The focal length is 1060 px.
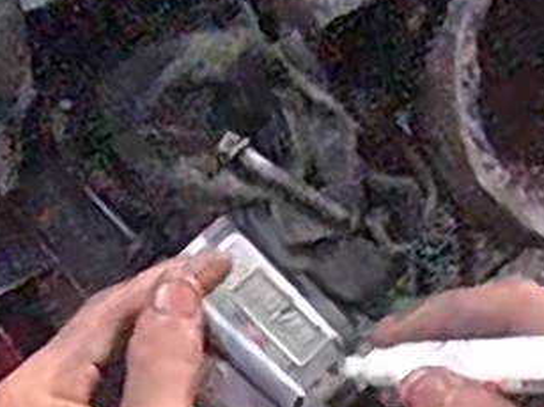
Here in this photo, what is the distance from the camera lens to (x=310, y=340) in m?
0.39

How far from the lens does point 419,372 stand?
317 mm

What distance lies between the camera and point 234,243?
0.39m

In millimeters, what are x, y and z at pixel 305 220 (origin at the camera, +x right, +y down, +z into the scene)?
(13, 7, 406)

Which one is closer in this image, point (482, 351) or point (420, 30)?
point (482, 351)

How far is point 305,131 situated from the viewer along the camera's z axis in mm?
410

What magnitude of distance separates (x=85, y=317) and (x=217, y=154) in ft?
0.30

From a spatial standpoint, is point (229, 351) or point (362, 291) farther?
point (362, 291)

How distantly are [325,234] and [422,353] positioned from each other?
0.291 feet

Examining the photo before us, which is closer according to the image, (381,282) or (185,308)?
(185,308)

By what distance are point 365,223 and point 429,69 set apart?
0.07 meters

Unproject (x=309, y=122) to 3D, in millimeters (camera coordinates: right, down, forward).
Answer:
(14, -31, 410)

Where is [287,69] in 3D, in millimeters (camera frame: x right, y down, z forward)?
(6, -51, 408)

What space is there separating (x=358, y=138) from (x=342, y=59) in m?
0.03

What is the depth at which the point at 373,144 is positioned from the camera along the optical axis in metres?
0.41

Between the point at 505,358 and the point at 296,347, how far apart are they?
0.09 metres

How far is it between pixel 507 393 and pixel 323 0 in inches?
6.35

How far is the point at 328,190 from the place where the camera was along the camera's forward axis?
41.0 cm

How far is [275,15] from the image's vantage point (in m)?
0.40

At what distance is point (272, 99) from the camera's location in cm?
41.0

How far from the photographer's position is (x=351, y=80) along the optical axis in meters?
0.41
